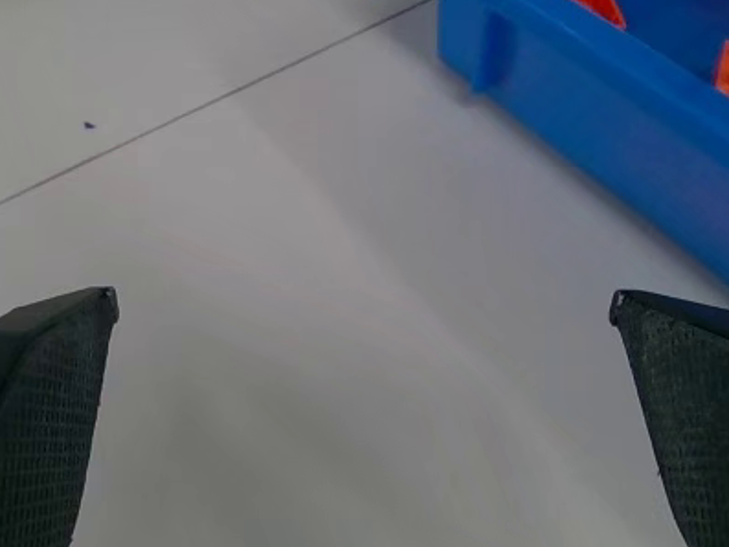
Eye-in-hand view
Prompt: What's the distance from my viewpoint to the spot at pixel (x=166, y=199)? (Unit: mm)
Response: Somewhere near 238 mm.

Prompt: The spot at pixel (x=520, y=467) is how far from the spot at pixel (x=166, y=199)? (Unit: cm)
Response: Roughly 13.8 cm in a straight line.

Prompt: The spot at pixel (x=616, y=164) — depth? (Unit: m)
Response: Somewhere near 0.235 m.

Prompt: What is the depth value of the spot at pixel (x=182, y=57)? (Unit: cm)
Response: 27.9 cm from the camera.

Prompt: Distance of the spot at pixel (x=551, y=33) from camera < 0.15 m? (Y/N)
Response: N.

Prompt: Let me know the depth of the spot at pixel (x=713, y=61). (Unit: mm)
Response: Approximately 282 mm.

